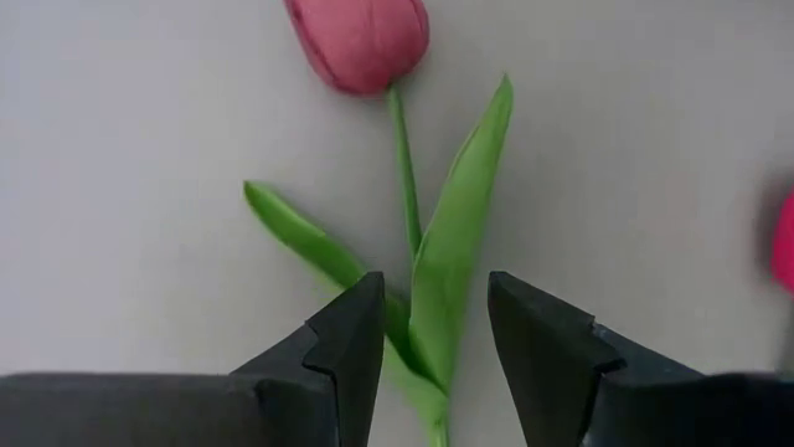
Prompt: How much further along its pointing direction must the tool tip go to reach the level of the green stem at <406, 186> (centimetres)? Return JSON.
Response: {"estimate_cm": 2.8}

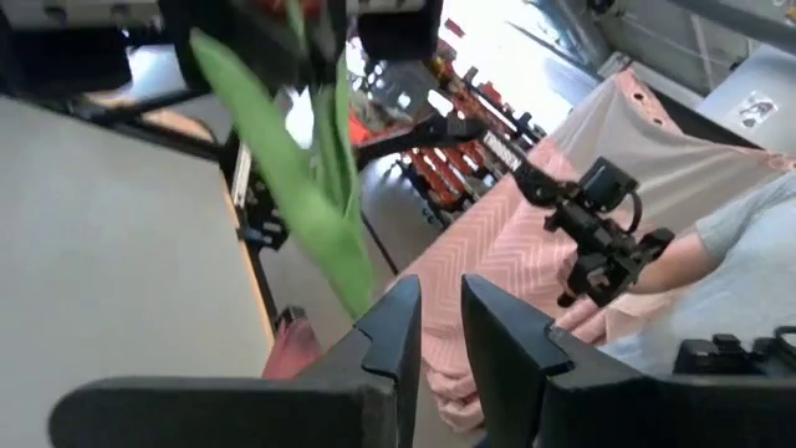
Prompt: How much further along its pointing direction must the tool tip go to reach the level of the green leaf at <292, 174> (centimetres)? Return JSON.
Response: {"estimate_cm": 2.5}

